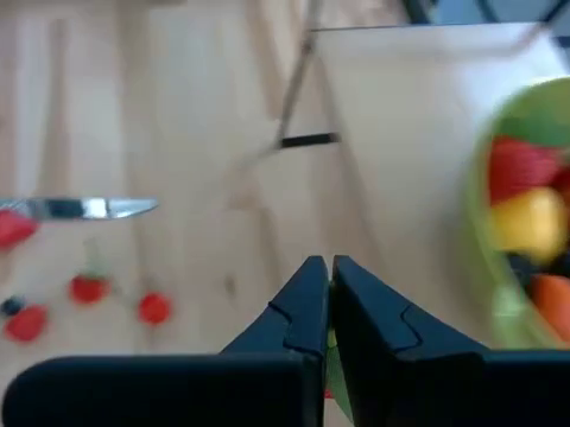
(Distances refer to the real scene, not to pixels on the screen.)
> Give an estimate of the distance between the spot at pixel 536,165 and the spot at pixel 254,206.
about 24.3 cm
> Tell me the distance from the camera to the spot at pixel 208,87.
about 41.1 cm
> How far from the camera would you say the spot at pixel 549,262 is?
about 16.4 cm
> Tell me the distance from the viewpoint to the spot at pixel 204,142.
about 38.6 cm
> depth from camera for the spot at pixel 536,165
about 17.2 cm
> The spot at pixel 254,206 is how far from the camera?
about 36.8 cm
> What's the depth of the spot at pixel 296,23 in this frame?
about 46.0 cm
> Let me know the depth of the spot at pixel 305,18.
about 46.6 cm
